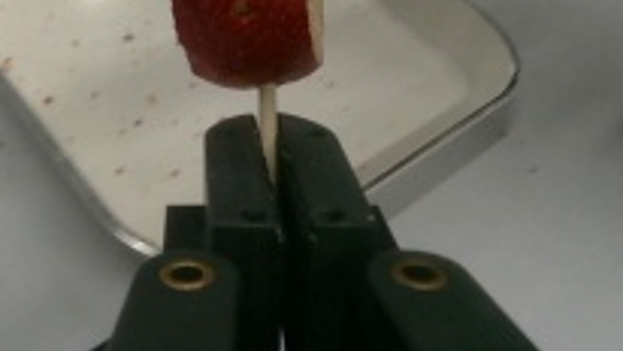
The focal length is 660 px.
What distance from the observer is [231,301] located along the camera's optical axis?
67 mm

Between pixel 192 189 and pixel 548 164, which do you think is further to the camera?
pixel 548 164

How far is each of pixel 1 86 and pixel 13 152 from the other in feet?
0.06

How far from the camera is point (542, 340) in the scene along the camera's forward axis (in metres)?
0.18

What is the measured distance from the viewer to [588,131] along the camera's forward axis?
0.776 ft

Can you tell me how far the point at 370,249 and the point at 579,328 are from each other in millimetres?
127

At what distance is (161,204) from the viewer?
6.65 inches

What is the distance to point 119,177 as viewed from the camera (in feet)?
0.56

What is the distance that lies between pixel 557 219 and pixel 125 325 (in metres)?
0.17

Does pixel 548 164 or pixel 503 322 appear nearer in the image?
pixel 503 322

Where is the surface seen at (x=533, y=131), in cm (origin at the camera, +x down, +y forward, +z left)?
(-1.5, 23.0, -7.1)

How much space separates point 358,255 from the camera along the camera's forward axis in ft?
0.26

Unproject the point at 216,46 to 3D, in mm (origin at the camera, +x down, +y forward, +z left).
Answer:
(-17, 85, 13)

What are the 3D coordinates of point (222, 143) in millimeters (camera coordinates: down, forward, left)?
(-5, 96, 13)

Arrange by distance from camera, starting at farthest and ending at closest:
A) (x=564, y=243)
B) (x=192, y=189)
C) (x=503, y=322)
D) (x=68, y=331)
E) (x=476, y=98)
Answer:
1. (x=476, y=98)
2. (x=564, y=243)
3. (x=192, y=189)
4. (x=68, y=331)
5. (x=503, y=322)

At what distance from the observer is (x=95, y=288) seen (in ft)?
0.50

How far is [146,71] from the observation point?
0.642 feet

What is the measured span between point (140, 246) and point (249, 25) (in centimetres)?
7.5

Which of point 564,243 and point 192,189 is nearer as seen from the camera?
point 192,189

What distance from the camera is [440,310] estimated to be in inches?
2.71

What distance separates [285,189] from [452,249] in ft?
0.36

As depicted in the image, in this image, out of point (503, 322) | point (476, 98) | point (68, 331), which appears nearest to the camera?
point (503, 322)

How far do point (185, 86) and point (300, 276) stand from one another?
0.13 meters
